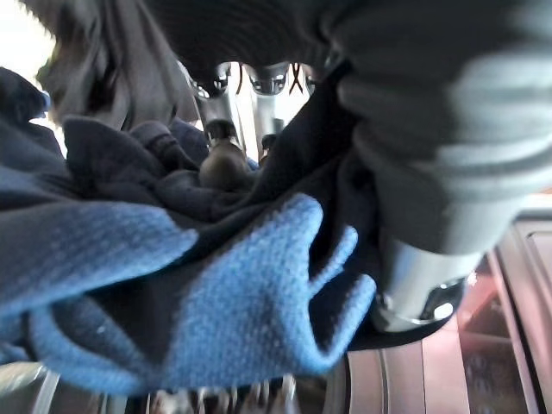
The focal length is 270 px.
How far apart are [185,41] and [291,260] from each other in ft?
0.26

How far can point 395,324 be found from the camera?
91 mm

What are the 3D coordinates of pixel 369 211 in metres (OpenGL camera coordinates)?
(0.024, 0.003, -0.074)

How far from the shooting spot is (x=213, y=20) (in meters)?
0.08

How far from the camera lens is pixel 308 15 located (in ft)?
0.20

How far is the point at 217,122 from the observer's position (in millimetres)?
126

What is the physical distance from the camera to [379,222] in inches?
3.00

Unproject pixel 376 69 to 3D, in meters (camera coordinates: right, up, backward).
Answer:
(0.019, 0.032, -0.056)

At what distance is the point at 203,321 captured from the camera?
0.229ft

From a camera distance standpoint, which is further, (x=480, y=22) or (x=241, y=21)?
(x=241, y=21)

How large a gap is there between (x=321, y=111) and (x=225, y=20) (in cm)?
3.8

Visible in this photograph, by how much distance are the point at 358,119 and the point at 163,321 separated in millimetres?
75

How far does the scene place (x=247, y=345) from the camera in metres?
0.07

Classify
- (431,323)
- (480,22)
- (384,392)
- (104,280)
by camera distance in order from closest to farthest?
(480,22) < (104,280) < (431,323) < (384,392)

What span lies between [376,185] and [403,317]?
1.85 inches

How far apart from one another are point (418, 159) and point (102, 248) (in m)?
0.07

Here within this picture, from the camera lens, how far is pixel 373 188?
7.4 centimetres

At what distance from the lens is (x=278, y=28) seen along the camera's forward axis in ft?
0.24

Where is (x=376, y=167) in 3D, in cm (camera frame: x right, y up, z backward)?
(2.3, 1.4, -6.7)

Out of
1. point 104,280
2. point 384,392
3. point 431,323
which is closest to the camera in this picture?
point 104,280

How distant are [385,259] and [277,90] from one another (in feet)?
0.28
